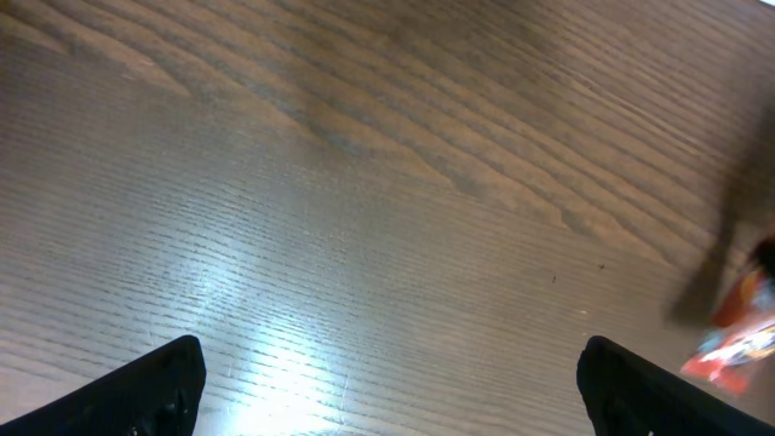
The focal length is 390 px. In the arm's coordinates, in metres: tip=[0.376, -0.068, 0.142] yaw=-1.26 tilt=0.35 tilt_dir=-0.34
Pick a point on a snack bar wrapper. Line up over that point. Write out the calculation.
Snack bar wrapper: at (739, 344)
Going straight down, the gripper lands at: (336, 231)
Gap right in the picture ≈ 0.280 m
Gap up in the picture ≈ -0.085 m
Picture right, in the arm's axes = (cos(yaw), sin(yaw)) = (cos(-1.26), sin(-1.26)) = (0.306, -0.952)
Picture up, in the arm's axes = (-sin(yaw), cos(yaw)) = (0.952, 0.306)
Move = gap right × picture right + gap up × picture up = 0.280 × (0.306, -0.952) + (-0.085) × (0.952, 0.306) = (0.005, -0.293) m
Goal = tip + move = (0.376, -0.068) + (0.005, -0.293) = (0.381, -0.361) m
Length of the move = √(0.005² + (-0.293)²) = 0.293 m
Lined up already (within 0.02 m)? 0.293 ≥ 0.02, so no
